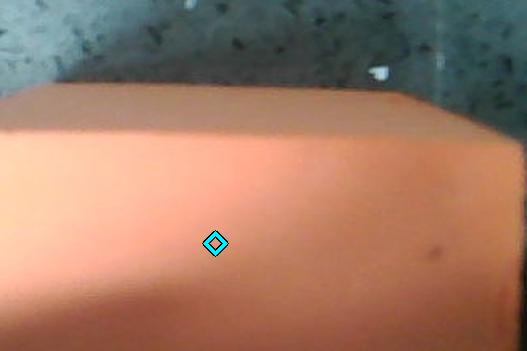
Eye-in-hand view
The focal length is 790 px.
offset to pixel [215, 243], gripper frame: Left: 2mm, up: 28mm and back: 31mm
